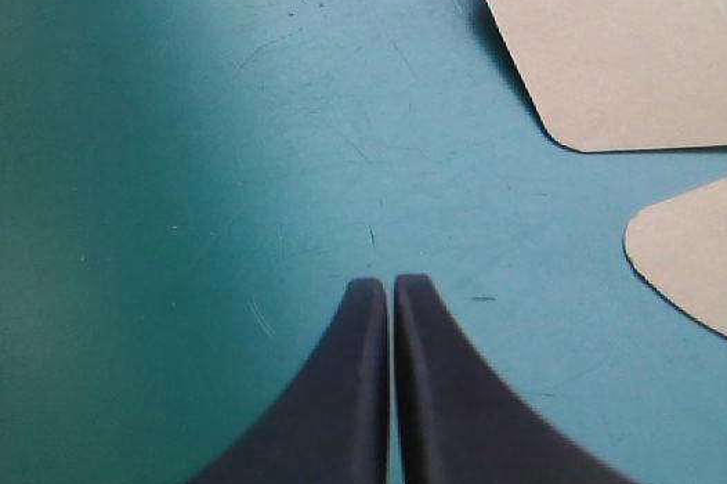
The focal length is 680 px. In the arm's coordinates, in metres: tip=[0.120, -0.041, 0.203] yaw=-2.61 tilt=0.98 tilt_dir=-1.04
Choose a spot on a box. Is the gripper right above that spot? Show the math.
Box: at (664, 3)
Going straight down, the gripper lands at: (389, 475)
Offset right in the image ≈ 0.123 m
Offset up in the image ≈ 0.176 m
Image right, in the arm's axes = (cos(yaw), sin(yaw)) = (cos(-2.61), sin(-2.61)) = (-0.862, -0.507)
Image up, in the arm's axes = (-sin(yaw), cos(yaw)) = (0.507, -0.862)
Move = offset right × image right + offset up × image up = 0.123 × (-0.862, -0.507) + 0.176 × (0.507, -0.862) = (-0.017, -0.214) m
New position = tip + move = (0.120, -0.041) + (-0.017, -0.214) = (0.103, -0.255) m
Length of the move = √((-0.017)² + (-0.214)²) = 0.215 m
Lined up (within 0.02 m)? 0.215 ≥ 0.02, so no
